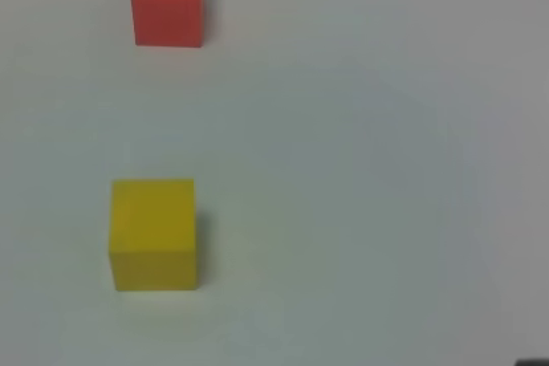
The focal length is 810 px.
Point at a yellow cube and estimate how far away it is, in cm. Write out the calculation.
Location: (151, 218)
Endpoints: (153, 179), (153, 289)
Apparent span = 289 - 179 = 110 px
Real span ~ 5.1 cm
Depth = focal length * real span / apparent span = 810 * 5.1 / 110 = 37.6 cm
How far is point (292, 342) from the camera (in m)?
0.368
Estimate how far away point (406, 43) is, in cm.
48.3
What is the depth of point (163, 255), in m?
0.353
